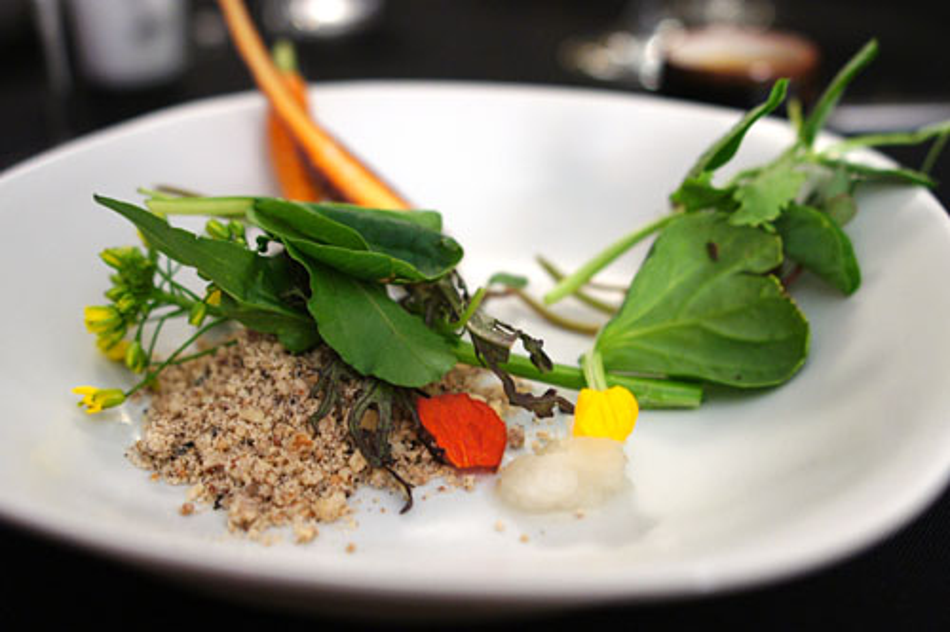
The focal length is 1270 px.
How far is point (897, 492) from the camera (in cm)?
20.9
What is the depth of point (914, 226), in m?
0.28
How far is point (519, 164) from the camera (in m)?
0.37
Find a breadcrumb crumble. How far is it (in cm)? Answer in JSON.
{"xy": [274, 437], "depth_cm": 25.5}
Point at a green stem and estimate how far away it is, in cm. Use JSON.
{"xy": [578, 382], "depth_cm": 27.8}
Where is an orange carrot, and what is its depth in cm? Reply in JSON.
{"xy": [284, 139], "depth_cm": 35.0}
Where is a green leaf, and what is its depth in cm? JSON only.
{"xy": [232, 276], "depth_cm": 25.5}
